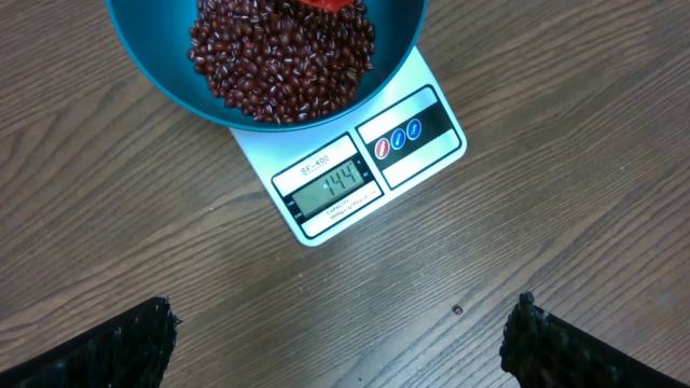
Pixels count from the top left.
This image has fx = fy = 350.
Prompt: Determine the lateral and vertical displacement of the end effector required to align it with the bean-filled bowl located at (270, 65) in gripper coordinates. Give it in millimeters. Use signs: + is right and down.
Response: -47, -49

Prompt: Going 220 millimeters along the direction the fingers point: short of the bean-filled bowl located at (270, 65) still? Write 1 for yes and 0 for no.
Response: 0

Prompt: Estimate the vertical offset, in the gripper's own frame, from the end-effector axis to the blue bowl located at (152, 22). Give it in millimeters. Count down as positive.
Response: -74

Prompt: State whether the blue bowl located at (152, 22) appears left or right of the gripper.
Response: left

